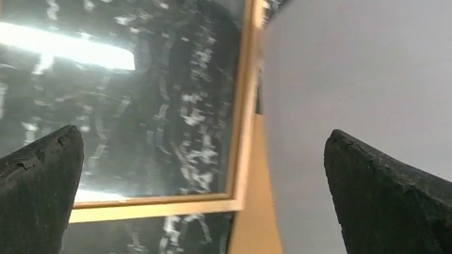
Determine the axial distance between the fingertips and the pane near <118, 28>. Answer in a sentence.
Ignoring sideways offset, the pane near <118, 28> is ahead of the fingertips along the gripper's pointing direction by 10.7 inches.
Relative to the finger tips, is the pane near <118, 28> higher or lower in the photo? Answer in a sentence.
In the photo, the pane near <118, 28> appears higher than the finger tips.
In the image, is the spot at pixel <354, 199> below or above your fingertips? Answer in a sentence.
In the image, the spot at pixel <354, 199> is below the fingertips.
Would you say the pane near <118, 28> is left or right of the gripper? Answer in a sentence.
With respect to the fingers, the pane near <118, 28> is located on the left.
